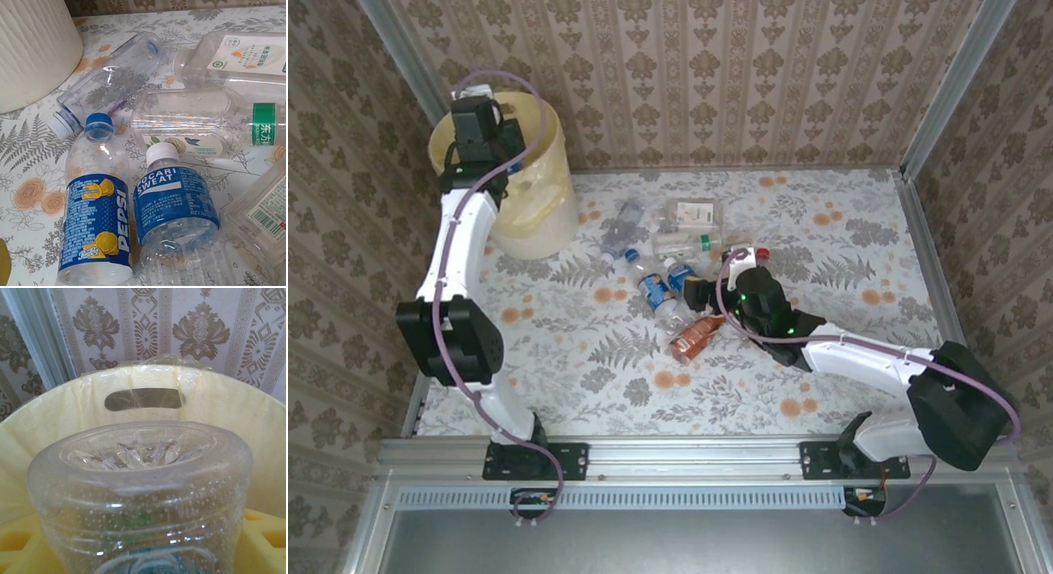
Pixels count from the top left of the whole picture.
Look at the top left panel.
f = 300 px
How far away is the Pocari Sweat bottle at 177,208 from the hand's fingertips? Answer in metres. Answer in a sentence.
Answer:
Distance from the claw tips to the Pocari Sweat bottle at 177,208 is estimated at 0.117 metres.
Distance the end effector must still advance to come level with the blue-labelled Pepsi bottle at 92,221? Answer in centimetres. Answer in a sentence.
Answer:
Ignoring sideways offset, the blue-labelled Pepsi bottle at 92,221 is ahead of the fingertips along the tool axis by 10.9 centimetres.
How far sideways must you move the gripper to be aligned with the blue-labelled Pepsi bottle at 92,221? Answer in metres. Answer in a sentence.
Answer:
The left/right displacement of the blue-labelled Pepsi bottle at 92,221 relative to the tool tip is 0.046 metres left.
